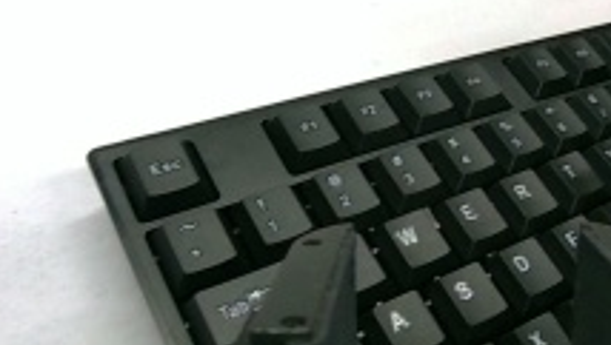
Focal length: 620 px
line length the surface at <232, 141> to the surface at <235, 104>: 4 cm
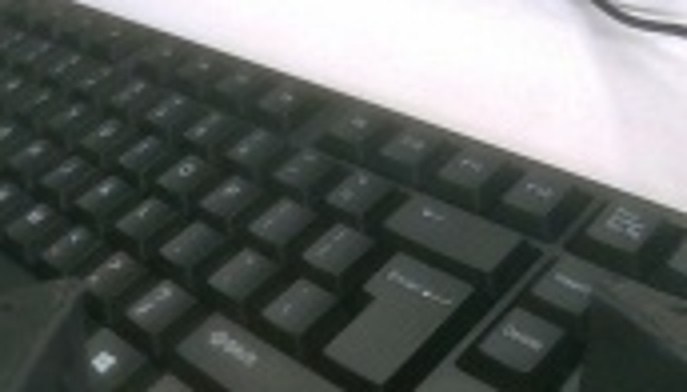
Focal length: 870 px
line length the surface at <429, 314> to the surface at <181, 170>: 9 cm
